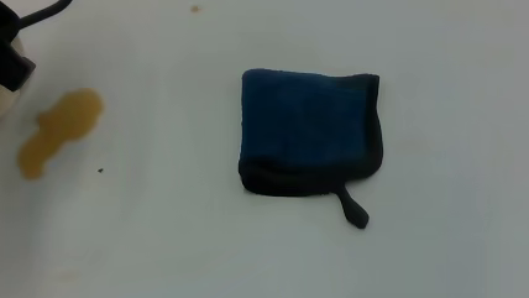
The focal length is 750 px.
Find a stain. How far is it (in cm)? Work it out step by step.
Position in the image: (72, 118)
Opposite edges: (19, 164), (97, 94)
Size in pixels = √((97 − 19)² + (164 − 94)²) = 105 px
Real size ≈ 8.9 cm
Depth = focal length × real size ÷ size in pixels = 750 × 8.9 ÷ 105 = 63.6 cm
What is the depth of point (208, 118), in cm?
61.8
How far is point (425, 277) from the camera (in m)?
0.531
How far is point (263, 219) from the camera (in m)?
0.563
